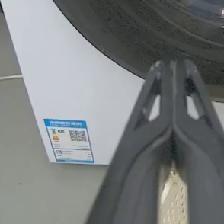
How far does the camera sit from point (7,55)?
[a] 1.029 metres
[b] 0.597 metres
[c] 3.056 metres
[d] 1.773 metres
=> a
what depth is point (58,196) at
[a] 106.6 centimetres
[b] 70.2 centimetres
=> b
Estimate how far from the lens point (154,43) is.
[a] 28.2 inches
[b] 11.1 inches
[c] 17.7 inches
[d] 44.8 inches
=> c
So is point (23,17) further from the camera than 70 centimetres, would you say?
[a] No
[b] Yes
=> a
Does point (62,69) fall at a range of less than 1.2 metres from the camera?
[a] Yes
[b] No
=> a
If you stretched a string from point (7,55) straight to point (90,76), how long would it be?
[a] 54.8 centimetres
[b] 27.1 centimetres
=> a
